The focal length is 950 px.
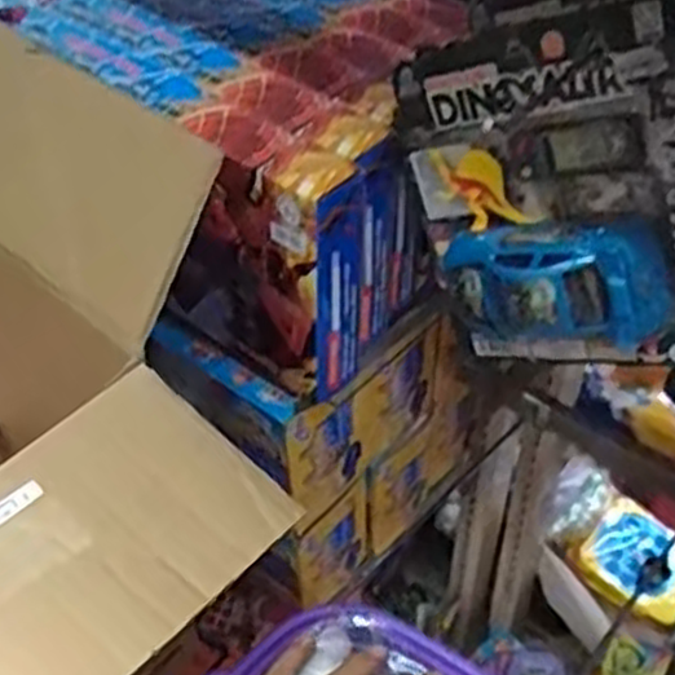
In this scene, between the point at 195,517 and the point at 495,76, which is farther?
the point at 495,76

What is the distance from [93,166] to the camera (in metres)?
1.08

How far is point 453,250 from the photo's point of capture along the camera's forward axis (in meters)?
0.66

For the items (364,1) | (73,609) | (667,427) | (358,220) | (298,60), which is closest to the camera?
(73,609)

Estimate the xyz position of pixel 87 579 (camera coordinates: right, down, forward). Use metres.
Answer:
(-0.126, 0.123, 0.477)

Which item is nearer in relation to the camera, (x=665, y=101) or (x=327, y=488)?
(x=665, y=101)

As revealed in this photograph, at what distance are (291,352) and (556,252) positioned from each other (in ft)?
0.75

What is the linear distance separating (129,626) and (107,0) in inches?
22.19

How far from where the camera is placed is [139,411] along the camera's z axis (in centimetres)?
54.5

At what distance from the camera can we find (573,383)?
3.405 feet

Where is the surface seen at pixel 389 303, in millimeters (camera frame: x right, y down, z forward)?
(43, -28, 779)

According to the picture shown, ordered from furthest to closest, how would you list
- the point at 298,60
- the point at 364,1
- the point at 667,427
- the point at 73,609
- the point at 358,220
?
the point at 667,427, the point at 364,1, the point at 298,60, the point at 358,220, the point at 73,609

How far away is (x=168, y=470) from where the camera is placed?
0.53 meters

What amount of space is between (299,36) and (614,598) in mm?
1072

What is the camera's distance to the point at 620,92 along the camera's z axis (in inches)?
21.68

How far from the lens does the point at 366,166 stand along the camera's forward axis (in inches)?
25.33

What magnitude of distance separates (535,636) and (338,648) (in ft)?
2.92

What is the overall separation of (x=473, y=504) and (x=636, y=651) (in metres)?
0.26

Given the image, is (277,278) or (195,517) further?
(277,278)

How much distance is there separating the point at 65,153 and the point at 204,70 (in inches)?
15.28

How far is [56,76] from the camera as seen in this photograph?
0.97 metres

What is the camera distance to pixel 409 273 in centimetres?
78.8

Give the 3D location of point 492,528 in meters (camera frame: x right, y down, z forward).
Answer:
(0.204, 0.252, 1.250)
